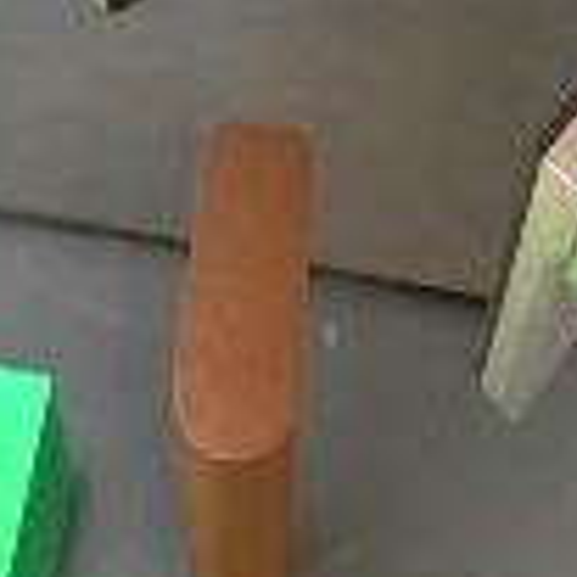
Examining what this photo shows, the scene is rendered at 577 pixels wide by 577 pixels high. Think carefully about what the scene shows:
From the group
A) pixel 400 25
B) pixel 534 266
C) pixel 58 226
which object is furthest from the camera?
pixel 58 226

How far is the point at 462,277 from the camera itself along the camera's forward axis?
1.156 ft

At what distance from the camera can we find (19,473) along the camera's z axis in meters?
0.264

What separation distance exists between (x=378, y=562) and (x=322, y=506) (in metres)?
0.025

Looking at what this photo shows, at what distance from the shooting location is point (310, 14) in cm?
34.1

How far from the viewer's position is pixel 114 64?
350mm

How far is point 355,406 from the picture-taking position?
33.8 cm

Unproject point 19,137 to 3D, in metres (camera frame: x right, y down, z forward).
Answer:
(-0.110, -0.047, 0.357)

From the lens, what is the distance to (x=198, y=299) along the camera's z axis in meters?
0.172

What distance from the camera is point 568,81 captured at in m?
0.338

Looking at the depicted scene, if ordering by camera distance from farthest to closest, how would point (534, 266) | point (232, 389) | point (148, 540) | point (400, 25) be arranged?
1. point (400, 25)
2. point (148, 540)
3. point (232, 389)
4. point (534, 266)

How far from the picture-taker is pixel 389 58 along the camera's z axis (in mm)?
341

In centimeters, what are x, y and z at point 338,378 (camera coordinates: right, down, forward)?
(2.0, 2.6, 34.3)

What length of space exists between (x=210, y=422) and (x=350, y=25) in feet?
0.681

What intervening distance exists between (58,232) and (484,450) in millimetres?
187

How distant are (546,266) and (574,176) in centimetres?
1.2

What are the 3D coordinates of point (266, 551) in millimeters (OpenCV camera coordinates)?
(-5, 42, 184)

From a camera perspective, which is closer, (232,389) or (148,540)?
(232,389)

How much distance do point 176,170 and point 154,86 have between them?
0.087 feet

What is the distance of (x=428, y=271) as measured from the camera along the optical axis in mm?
353

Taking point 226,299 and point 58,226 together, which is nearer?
point 226,299

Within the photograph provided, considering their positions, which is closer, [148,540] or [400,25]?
[148,540]

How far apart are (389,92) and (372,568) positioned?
137 mm
